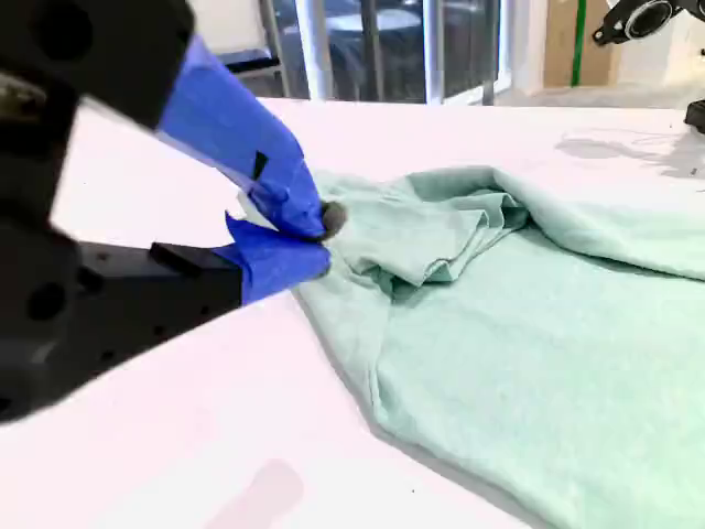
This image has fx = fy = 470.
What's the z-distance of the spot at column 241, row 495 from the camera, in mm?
124mm

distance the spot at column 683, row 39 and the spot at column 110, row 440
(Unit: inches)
112.7in

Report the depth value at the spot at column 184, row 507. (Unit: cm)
12.2cm

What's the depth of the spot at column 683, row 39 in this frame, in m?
2.275m

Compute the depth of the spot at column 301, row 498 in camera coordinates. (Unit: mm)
121mm

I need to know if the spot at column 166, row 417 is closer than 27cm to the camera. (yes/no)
Yes

